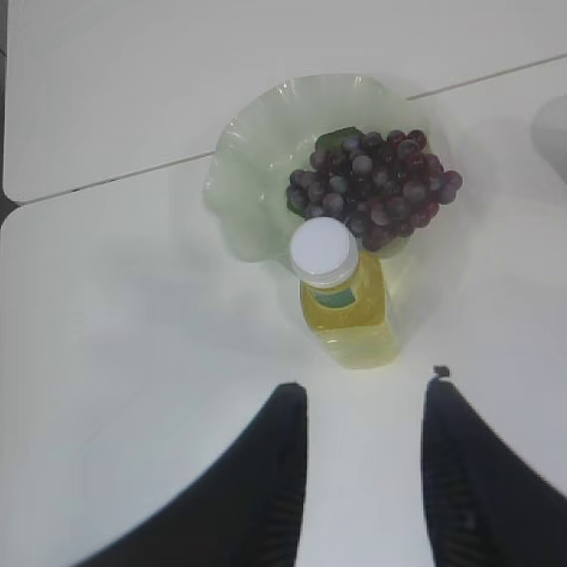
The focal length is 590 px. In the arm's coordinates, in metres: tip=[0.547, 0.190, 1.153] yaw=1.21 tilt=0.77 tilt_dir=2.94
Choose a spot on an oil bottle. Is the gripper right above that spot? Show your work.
Oil bottle: at (342, 300)
Going straight down, the gripper lands at: (426, 496)
Gap right in the picture ≈ -0.047 m
Gap up in the picture ≈ 0.116 m
Picture right, in the arm's axes = (cos(yaw), sin(yaw)) = (cos(1.21), sin(1.21)) = (0.353, 0.936)
Picture up, in the arm's axes = (-sin(yaw), cos(yaw)) = (-0.936, 0.353)
Move = gap right × picture right + gap up × picture up = -0.047 × (0.353, 0.936) + 0.116 × (-0.936, 0.353) = (-0.125, -0.003) m
Goal = tip + move = (0.547, 0.190) + (-0.125, -0.003) = (0.422, 0.187) m
Length of the move = √((-0.125)² + (-0.003)²) = 0.125 m
Lined up (within 0.02 m)? 0.125 ≥ 0.02, so no
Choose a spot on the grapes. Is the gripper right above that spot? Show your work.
Grapes: at (369, 187)
Going straight down, the gripper lands at: (426, 496)
Gap right in the picture ≈ -0.039 m
Gap up in the picture ≈ 0.250 m
Picture right, in the arm's axes = (cos(yaw), sin(yaw)) = (cos(1.21), sin(1.21)) = (0.353, 0.936)
Picture up, in the arm's axes = (-sin(yaw), cos(yaw)) = (-0.936, 0.353)
Move = gap right × picture right + gap up × picture up = -0.039 × (0.353, 0.936) + 0.250 × (-0.936, 0.353) = (-0.248, 0.052) m
Goal = tip + move = (0.547, 0.190) + (-0.248, 0.052) = (0.299, 0.242) m
Length of the move = √((-0.248)² + 0.052²) = 0.253 m
Lined up (within 0.02 m)? 0.253 ≥ 0.02, so no
